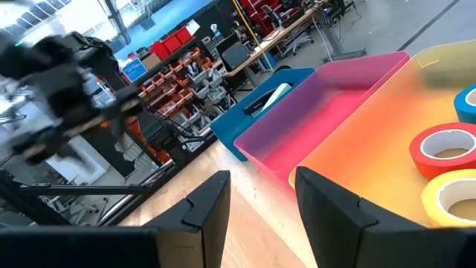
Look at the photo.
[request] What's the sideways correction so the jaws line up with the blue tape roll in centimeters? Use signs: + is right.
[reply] +23
